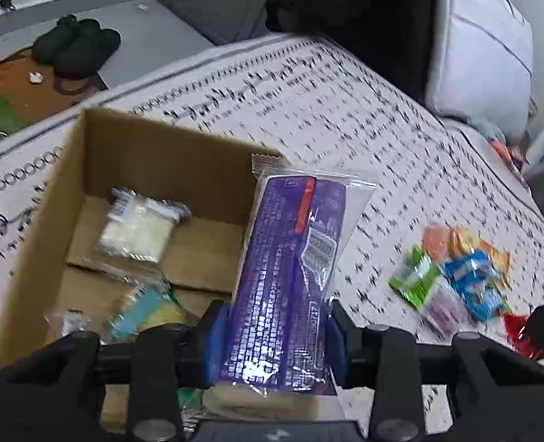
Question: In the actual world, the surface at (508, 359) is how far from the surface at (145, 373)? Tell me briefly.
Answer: ~8.1 centimeters

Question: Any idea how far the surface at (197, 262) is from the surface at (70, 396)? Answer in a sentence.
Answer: It's about 25.5 centimeters.

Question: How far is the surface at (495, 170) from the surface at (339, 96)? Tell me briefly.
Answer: Around 27.6 centimeters, point to point.

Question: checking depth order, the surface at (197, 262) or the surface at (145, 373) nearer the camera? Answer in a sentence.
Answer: The surface at (145, 373) is closer to the camera.

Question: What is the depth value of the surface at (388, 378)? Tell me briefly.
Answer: Maybe 7.8 centimeters.

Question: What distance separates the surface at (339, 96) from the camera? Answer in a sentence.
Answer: That's 54.7 centimeters.

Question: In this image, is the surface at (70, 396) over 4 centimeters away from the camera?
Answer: Yes

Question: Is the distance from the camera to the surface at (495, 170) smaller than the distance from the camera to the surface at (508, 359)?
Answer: No

